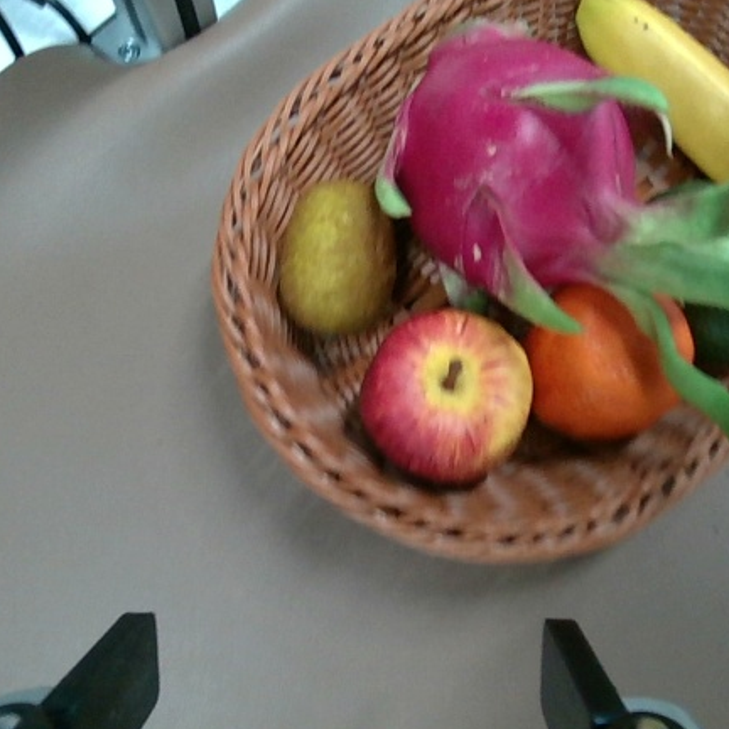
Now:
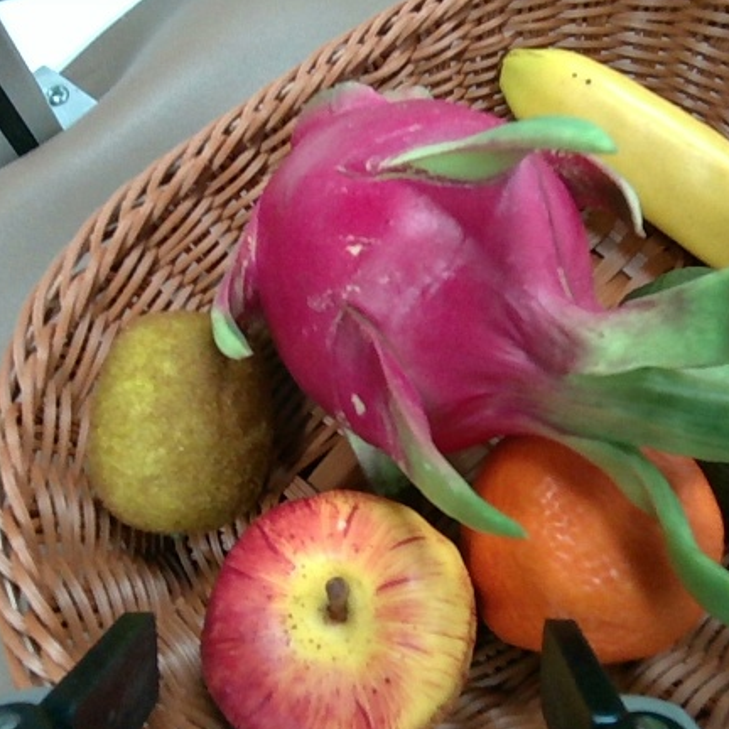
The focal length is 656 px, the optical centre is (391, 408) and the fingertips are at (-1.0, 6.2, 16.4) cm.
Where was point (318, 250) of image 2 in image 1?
[465, 148]
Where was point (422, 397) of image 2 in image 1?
[521, 251]
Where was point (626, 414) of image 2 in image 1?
[647, 271]
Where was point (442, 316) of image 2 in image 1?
[542, 200]
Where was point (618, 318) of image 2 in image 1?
[651, 210]
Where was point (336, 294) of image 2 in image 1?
[475, 179]
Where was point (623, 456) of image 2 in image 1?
[641, 298]
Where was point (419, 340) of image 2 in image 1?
[525, 214]
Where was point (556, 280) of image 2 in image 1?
[614, 182]
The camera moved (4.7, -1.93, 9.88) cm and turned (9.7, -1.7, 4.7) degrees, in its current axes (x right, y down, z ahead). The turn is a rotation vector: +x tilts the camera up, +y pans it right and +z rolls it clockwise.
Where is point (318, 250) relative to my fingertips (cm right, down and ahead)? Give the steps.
In image 1: (465, 148)
Lens distortion: small
Corrected for the turn = (465, 148) rotated by (-9.7, 1.7, -4.7) degrees = (464, 263)
Shift in x = 464 - 318 = 146 px
Pixels from centre = 464 - 391 = 73 px
Depth = (focal length * move right - pixels from centre * move ahead) / shift = (656 * 4.7 - 73 * 9.88) / 146 = (3083.2 - 721.24) / 146 = 2361.96 / 146 = 16.2 cm
Right of the camera = (x - centre x) * depth / focal length = (318 - 391) * 16.2 / 656 = -1.8 cm
Down from the camera = (y - centre y) * depth / focal length = (250 - 408) * 16.2 / 656 = -3.9 cm
Offset = (right, down, depth) - fingertips = (-1.8, -3.9, 16.2) - (-1.0, 6.2, 16.4) = (-0.8, -10.1, -0.2) cm
Would closing now pinch that exact spot? no
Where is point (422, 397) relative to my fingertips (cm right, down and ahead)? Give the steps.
In image 1: (521, 251)
Lens distortion: small
Corrected for the turn = (521, 251) rotated by (-9.7, 1.7, -4.7) degrees = (529, 354)
Shift in x = 529 - 422 = 107 px
Pixels from centre = 529 - 391 = 138 px
Depth = (focal length * move right - pixels from centre * move ahead) / shift = (656 * 4.7 - 138 * 9.88) / 107 = (3083.2 - 1363.44) / 107 = 1719.76 / 107 = 16.1 cm
Right of the camera = (x - centre x) * depth / focal length = (422 - 391) * 16.1 / 656 = 0.8 cm
Down from the camera = (y - centre y) * depth / focal length = (397 - 408) * 16.1 / 656 = -0.3 cm
Offset = (right, down, depth) - fingertips = (0.8, -0.3, 16.1) - (-1.0, 6.2, 16.4) = (1.8, -6.5, -0.3) cm
Would closing now pinch that exact spot? no
